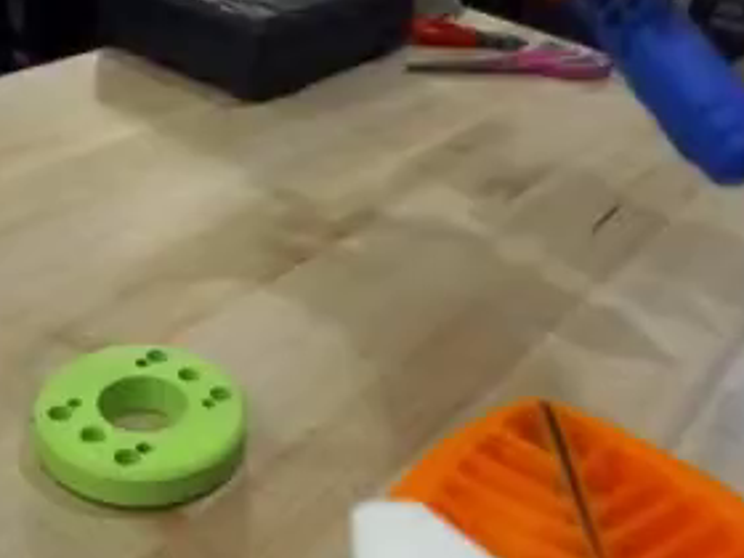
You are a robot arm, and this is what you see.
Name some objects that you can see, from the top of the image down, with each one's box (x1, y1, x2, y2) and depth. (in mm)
- pink scissors: [407, 45, 611, 82]; 880 mm
- green round disc: [32, 345, 244, 508]; 424 mm

